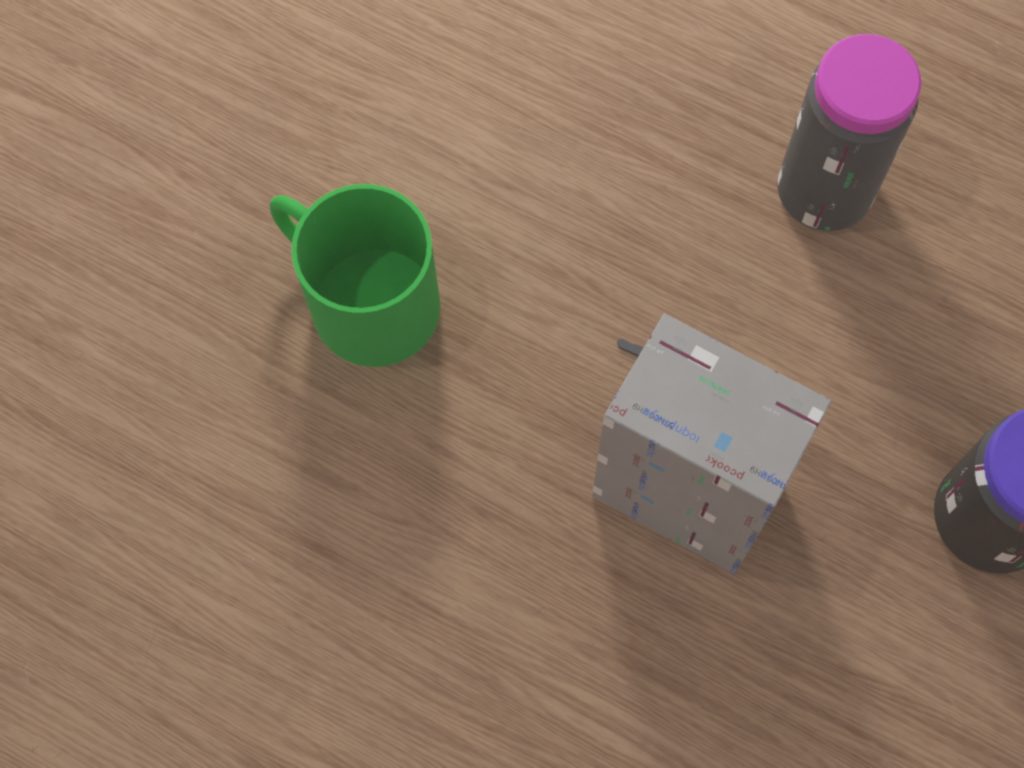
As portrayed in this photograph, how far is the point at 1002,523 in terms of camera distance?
2.858 feet

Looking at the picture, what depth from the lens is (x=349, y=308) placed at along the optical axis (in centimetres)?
92.0

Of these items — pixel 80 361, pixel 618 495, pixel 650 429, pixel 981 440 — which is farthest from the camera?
pixel 80 361

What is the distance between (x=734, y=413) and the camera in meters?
0.82

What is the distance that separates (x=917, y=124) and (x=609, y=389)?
0.944 feet

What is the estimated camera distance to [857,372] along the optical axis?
1.00 meters

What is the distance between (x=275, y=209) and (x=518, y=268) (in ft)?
0.55

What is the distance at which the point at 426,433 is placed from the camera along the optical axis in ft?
3.26

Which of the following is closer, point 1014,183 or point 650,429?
point 650,429

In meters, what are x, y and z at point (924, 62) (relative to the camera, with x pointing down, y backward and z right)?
(-0.224, -1.079, 0.287)

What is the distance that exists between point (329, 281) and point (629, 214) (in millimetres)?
206

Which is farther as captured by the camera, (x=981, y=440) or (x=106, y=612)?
(x=106, y=612)

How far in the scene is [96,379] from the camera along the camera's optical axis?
1008 mm

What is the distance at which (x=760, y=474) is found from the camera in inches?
31.89

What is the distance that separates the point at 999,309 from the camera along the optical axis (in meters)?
1.02

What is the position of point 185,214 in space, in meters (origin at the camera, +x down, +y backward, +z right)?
(-0.114, -1.046, -0.220)

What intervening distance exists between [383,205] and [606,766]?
36.8 cm
